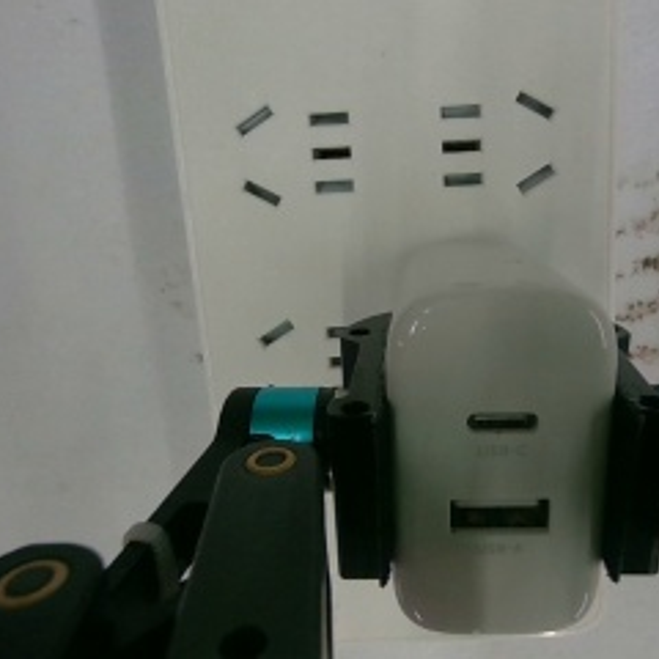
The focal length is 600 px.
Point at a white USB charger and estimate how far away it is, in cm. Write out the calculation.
Location: (495, 487)
Edges: (394, 458), (605, 458)
Size in pixels = 605 - 394 = 211 px
True size: about 3.0 cm
Distance = focal length * true size / size in pixels = 600 * 3.0 / 211 = 8.5 cm
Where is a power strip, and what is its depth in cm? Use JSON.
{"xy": [385, 179], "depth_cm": 11.7}
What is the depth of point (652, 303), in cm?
15.1
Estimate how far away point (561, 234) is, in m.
0.12
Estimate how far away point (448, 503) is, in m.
0.08
